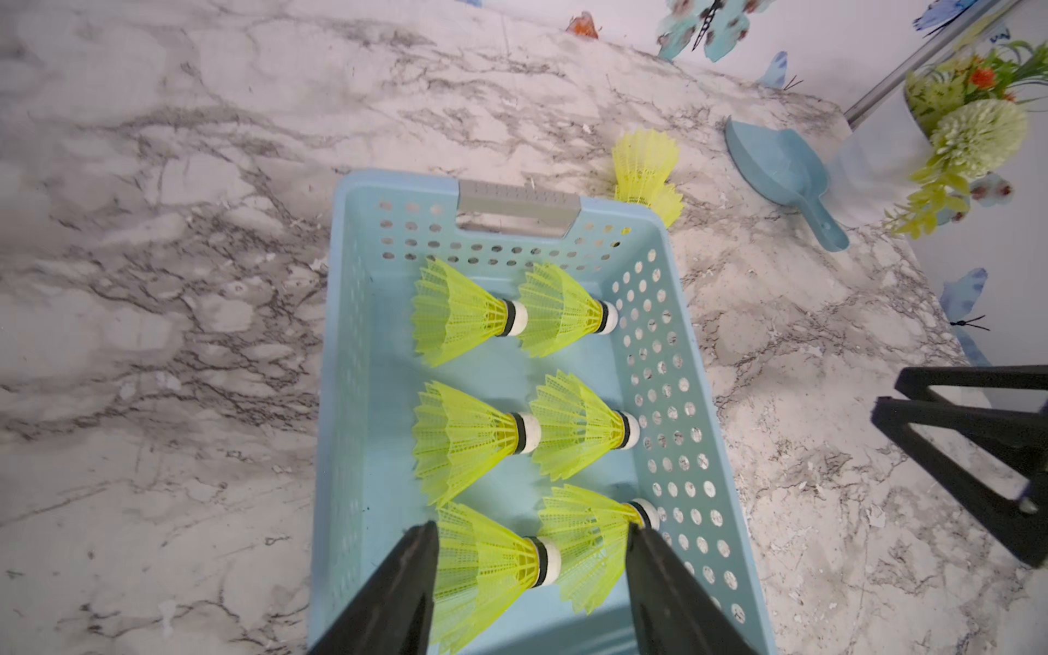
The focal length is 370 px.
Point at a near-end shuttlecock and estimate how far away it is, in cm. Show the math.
Position in the image: (584, 428)
Endpoints: (545, 474), (599, 397)
Size in the image = sqrt((599 - 545)**2 + (474 - 397)**2) = 94 px
Actual size ~ 5.9 cm
Distance = focal length * actual size / size in the image = 370 * 5.9 / 94 = 23.2 cm
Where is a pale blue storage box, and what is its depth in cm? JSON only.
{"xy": [394, 226], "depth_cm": 22.5}
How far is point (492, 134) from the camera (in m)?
0.349
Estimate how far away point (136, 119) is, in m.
0.250
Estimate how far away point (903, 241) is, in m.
0.524
